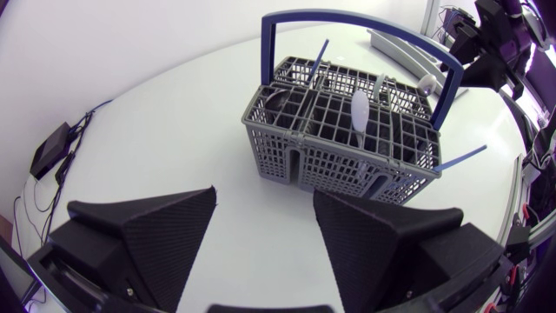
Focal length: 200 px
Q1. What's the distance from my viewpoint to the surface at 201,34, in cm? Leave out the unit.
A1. 52.7

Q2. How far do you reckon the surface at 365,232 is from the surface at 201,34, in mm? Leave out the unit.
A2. 649

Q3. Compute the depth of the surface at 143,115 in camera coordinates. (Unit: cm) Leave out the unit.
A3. 41.5

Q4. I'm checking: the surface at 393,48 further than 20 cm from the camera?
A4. Yes

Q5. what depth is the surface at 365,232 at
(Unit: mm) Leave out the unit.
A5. 50

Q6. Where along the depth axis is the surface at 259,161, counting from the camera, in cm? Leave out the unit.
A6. 25.6

